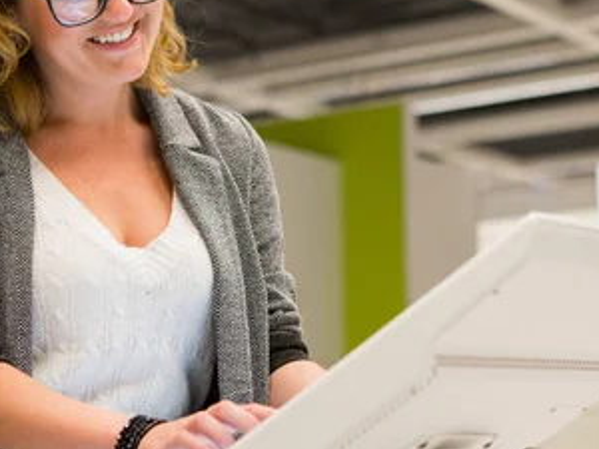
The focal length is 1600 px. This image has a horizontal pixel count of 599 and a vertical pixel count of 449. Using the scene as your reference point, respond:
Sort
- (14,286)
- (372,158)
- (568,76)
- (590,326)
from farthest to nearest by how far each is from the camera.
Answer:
1. (568,76)
2. (372,158)
3. (14,286)
4. (590,326)

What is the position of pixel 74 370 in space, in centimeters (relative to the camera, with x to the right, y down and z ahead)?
(-22, 15, 161)

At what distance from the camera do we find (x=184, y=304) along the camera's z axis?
1.66m

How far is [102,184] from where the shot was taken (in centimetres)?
171

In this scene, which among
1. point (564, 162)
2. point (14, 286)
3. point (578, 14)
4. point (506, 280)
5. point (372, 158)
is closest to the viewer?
point (506, 280)

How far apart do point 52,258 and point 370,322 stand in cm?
476

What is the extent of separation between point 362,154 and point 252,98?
4842 mm

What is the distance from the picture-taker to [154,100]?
1805 millimetres

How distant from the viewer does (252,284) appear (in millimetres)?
1740

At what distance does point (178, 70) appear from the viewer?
74.1 inches

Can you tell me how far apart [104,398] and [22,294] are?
134mm

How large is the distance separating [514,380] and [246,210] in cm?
63

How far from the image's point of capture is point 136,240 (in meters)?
1.68

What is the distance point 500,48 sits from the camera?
33.7 feet

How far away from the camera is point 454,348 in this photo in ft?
3.61

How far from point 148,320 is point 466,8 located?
893cm

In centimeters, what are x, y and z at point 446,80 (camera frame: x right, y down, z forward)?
(106, -103, 1147)

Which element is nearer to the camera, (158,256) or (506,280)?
(506,280)

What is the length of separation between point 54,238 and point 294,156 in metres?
4.55

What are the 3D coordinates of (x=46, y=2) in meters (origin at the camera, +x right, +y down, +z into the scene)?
(-0.26, -0.23, 1.65)

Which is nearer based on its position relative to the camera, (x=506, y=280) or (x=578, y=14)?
(x=506, y=280)

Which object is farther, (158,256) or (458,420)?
(158,256)

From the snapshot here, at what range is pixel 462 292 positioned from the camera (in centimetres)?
104
